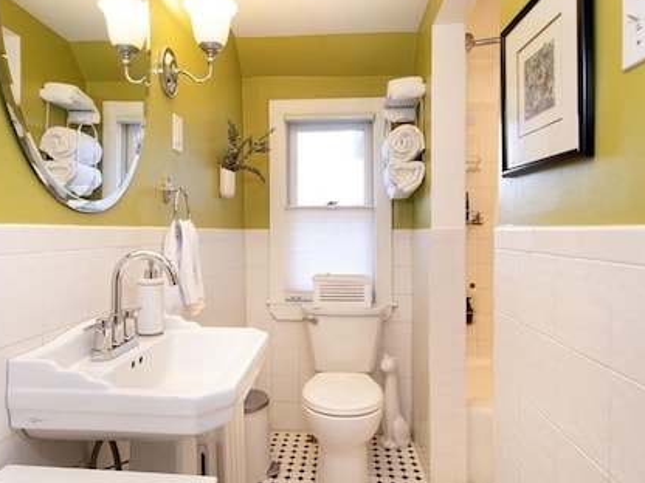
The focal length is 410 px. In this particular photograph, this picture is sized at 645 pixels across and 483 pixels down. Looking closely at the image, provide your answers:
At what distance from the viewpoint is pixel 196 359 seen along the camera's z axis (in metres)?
1.19

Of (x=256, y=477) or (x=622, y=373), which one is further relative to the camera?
(x=256, y=477)

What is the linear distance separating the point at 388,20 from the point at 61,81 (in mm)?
1793

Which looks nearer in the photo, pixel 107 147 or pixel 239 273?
pixel 107 147

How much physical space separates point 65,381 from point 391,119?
1920mm

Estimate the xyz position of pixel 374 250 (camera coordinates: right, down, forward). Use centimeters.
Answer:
(30, 4, 251)

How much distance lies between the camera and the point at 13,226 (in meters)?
0.75

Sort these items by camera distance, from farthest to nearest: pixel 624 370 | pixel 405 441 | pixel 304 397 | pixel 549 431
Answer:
pixel 405 441 → pixel 304 397 → pixel 549 431 → pixel 624 370

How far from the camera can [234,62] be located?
7.48ft

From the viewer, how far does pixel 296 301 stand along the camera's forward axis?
2.53m

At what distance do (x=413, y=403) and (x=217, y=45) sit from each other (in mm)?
2099

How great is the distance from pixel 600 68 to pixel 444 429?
1.75 m

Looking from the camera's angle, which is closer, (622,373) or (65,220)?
(622,373)

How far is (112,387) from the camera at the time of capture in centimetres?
79

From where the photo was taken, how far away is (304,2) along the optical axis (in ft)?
6.39

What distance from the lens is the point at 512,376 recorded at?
3.46 feet

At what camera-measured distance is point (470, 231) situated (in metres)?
2.62

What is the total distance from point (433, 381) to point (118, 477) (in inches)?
61.2

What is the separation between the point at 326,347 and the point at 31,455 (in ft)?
5.22

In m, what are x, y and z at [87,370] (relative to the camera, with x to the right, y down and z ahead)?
(-0.50, 0.27, 0.87)

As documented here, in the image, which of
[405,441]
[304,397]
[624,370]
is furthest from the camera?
[405,441]

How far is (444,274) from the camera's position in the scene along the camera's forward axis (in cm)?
196

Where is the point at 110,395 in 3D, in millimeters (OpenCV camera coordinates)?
(-395, 283, 771)
